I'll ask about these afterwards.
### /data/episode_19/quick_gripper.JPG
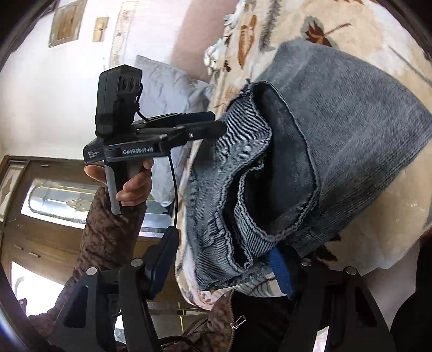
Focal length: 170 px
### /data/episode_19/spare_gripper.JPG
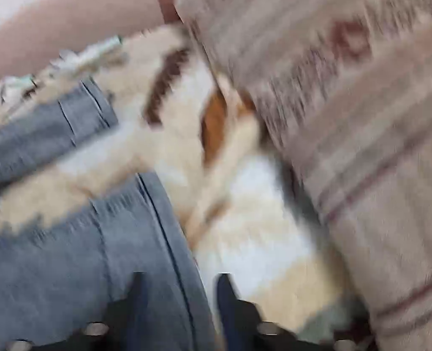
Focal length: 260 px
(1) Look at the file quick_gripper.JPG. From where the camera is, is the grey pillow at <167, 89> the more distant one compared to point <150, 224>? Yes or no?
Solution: no
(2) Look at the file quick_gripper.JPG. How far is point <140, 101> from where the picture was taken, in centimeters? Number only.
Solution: 53.8
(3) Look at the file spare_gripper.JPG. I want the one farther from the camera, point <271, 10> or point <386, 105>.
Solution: point <271, 10>
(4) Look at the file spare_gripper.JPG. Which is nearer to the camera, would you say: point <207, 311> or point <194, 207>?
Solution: point <207, 311>
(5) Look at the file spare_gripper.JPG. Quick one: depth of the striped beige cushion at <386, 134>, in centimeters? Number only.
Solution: 13.4
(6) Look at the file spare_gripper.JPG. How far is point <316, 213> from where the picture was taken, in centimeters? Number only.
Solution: 18.5
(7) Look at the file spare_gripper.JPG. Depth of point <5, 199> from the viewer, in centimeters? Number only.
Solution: 24.5
